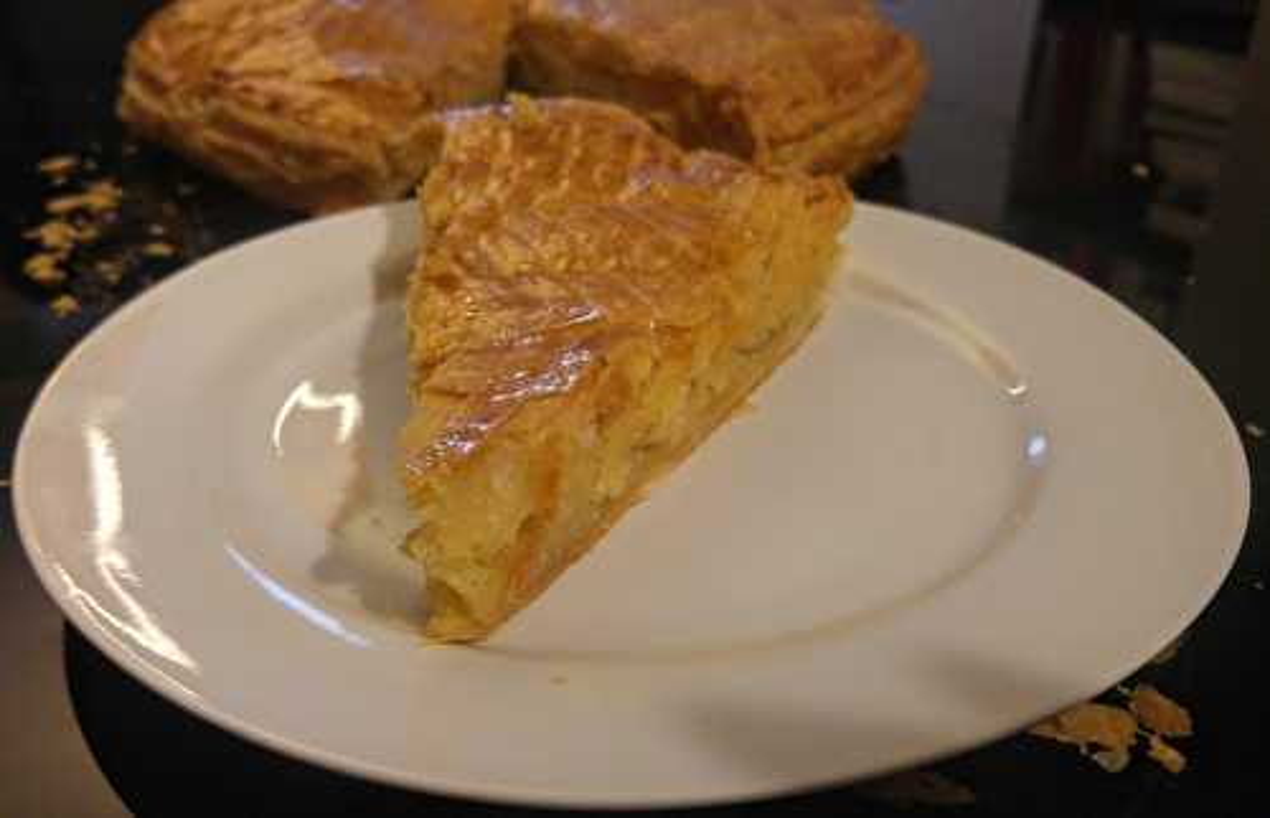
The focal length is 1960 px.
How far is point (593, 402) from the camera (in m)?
0.37
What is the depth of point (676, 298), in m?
0.40
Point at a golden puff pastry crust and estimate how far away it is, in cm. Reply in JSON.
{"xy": [585, 334], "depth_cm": 38.3}
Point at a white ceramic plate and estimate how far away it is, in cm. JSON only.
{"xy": [707, 603], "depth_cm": 36.4}
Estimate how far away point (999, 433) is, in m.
0.41
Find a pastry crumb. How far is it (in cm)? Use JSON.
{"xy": [920, 791], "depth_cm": 33.9}
